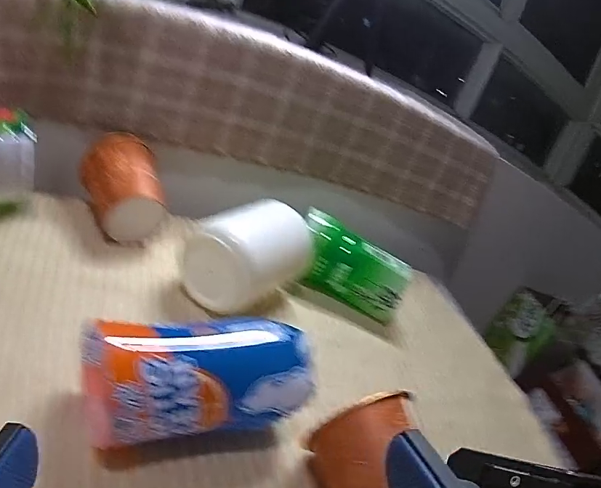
How far off is the spot at (217, 33) from whoever took this picture in centimetres?
About 39.1 centimetres from the camera.

Distance from the spot at (39, 38) to the spot at (69, 348) in centimetres?
I get 28.4 centimetres.

How big is the depth gap between the spot at (92, 250) and the spot at (299, 375) in centimetres?
Roughly 9.5 centimetres farther from the camera.

Is the spot at (360, 232) nearer the camera than the spot at (474, 0) is? Write 1 for yes and 0 for no.
1

Is it more than 17 centimetres from the camera to the spot at (69, 348)? Write 1 for yes and 0 for no.
1

